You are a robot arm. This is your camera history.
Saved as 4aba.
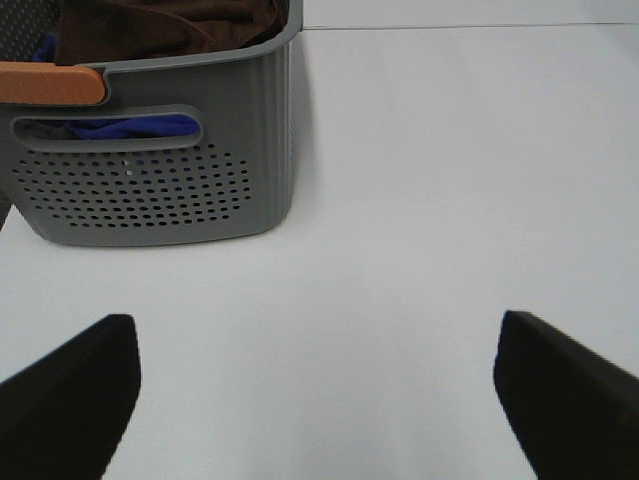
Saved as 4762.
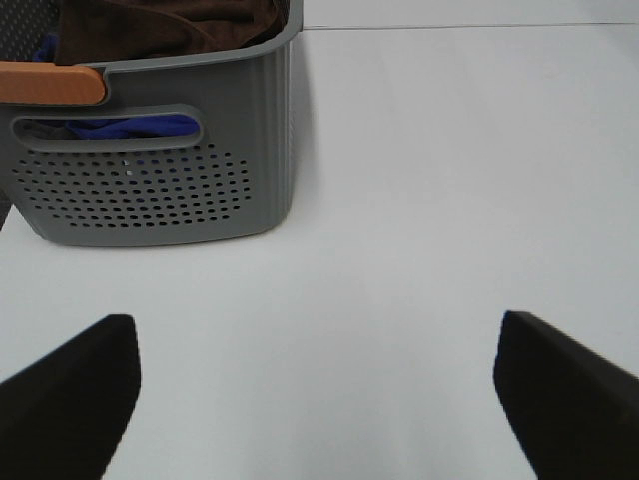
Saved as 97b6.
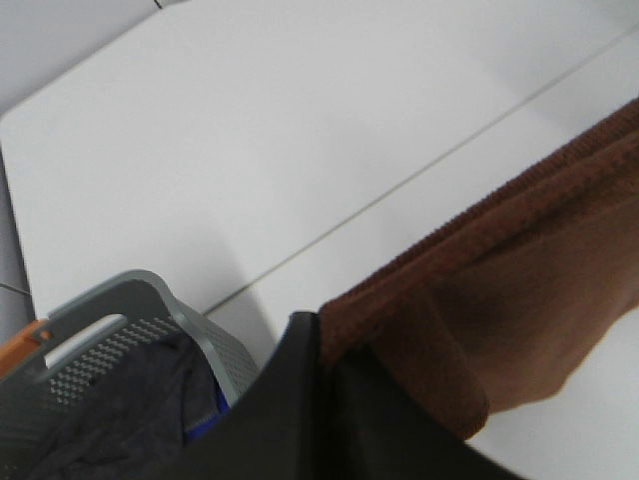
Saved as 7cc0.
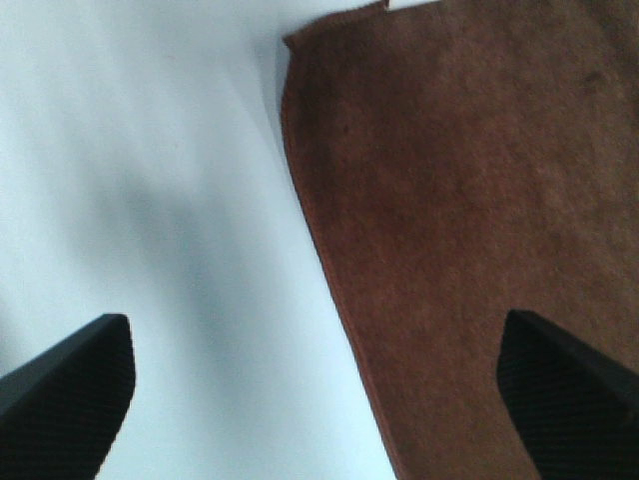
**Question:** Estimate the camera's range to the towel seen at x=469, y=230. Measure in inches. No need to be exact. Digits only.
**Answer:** 9

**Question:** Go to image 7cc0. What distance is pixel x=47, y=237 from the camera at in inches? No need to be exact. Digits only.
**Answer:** 7

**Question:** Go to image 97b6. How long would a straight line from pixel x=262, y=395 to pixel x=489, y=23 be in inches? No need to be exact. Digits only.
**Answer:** 29

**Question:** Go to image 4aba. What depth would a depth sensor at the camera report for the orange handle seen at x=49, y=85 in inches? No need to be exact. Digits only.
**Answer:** 11

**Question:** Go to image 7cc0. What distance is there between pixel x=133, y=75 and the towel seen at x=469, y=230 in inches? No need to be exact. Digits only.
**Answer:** 6

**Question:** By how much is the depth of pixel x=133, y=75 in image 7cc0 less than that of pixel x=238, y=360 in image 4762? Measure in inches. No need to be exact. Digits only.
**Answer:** 8

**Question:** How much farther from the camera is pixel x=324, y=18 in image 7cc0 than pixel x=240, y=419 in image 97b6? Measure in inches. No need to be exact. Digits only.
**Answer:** 5

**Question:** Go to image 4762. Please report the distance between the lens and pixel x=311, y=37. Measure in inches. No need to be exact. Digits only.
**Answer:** 27

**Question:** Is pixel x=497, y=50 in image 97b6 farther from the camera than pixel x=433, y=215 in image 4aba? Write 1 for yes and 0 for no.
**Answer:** 1

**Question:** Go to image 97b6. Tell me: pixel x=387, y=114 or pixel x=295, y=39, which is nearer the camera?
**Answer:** pixel x=387, y=114

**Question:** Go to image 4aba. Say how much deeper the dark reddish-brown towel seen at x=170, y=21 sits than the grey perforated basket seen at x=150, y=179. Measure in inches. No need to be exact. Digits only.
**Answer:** 3

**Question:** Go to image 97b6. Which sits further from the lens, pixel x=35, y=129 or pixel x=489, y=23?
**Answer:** pixel x=35, y=129

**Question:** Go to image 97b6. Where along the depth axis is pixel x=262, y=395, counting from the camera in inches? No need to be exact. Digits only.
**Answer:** 3

